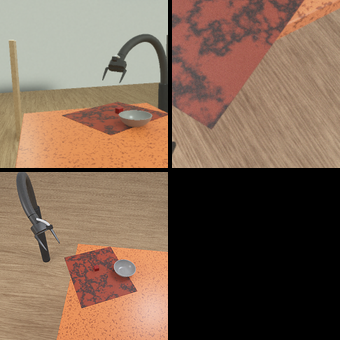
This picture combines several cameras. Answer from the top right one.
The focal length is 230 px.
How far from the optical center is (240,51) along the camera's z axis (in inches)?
10.96

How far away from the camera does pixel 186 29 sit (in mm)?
287

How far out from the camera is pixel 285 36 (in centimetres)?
113.2

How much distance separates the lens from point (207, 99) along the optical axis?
0.250 meters

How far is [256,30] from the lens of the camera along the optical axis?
11.52 inches

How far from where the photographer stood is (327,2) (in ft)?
1.060

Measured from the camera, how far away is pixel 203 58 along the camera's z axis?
271 mm

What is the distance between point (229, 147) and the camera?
893 mm
